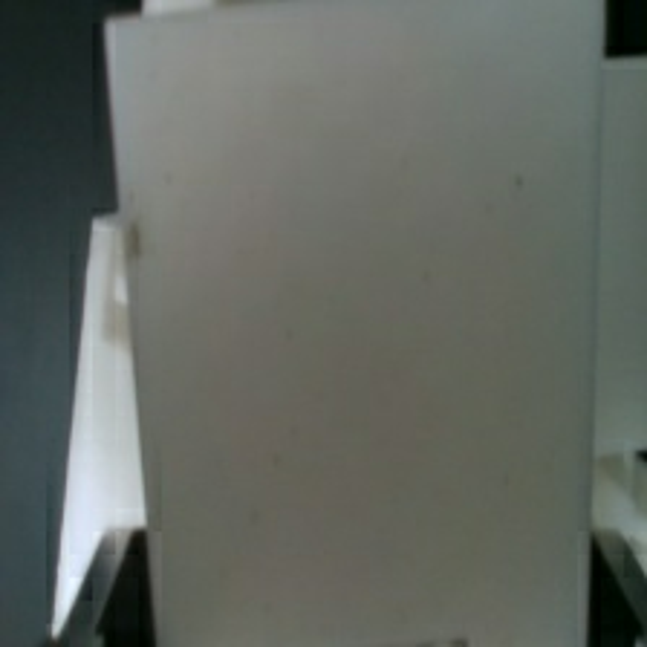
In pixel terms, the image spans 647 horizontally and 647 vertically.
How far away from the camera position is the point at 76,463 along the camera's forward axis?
0.764ft

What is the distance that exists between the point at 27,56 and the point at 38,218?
0.04m

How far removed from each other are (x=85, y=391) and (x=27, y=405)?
0.03 meters

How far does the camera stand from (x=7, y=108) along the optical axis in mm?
213

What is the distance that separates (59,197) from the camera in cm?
21.8

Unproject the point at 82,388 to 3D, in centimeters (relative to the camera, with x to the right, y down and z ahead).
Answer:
(-12.2, 2.0, 22.8)

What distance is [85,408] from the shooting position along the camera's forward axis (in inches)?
9.03

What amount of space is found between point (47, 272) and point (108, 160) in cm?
4.4

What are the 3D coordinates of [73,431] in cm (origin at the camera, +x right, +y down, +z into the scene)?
(-12.8, 3.2, 23.1)

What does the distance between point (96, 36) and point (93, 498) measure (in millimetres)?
128

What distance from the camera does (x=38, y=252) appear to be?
0.725ft

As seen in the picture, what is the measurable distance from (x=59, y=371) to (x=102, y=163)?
0.207ft

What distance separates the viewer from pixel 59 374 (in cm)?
22.7

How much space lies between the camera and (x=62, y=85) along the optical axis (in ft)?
0.70

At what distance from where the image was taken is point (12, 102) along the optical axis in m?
0.21

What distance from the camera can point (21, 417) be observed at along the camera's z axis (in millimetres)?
230

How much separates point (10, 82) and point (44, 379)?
81 mm

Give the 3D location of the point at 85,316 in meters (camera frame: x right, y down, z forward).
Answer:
(-0.119, -0.001, 0.224)
